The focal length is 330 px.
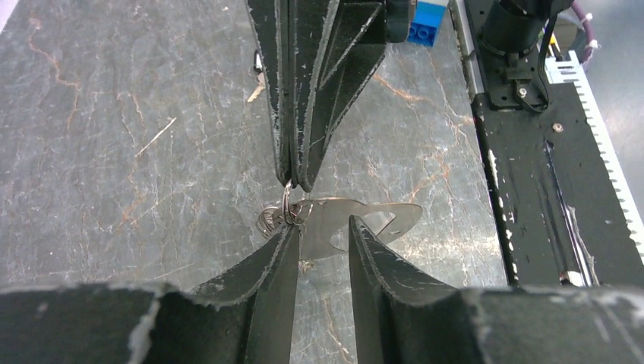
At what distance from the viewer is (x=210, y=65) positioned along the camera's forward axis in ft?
1.484

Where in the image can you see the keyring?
[287,203]

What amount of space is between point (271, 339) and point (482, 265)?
0.295 m

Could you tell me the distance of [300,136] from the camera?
0.113 metres

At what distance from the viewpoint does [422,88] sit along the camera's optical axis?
40.2cm

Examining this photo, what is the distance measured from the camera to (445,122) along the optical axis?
1.248 feet

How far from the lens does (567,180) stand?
0.336 m

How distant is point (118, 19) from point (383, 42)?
54.3 cm

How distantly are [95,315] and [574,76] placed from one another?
1.628 feet

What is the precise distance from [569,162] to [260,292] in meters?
0.385

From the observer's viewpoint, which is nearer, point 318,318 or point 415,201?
point 318,318

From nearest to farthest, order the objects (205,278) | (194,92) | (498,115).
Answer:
(205,278) → (498,115) → (194,92)

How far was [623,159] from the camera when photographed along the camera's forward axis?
34.1cm

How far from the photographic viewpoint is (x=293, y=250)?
0.118 m

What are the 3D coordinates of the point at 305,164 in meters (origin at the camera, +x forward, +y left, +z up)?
(0.117, 0.008, 0.006)

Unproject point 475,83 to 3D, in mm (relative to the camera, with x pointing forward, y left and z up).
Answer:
(397, -180, 122)

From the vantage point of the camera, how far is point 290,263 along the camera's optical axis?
110 millimetres

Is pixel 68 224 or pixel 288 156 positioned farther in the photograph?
pixel 68 224
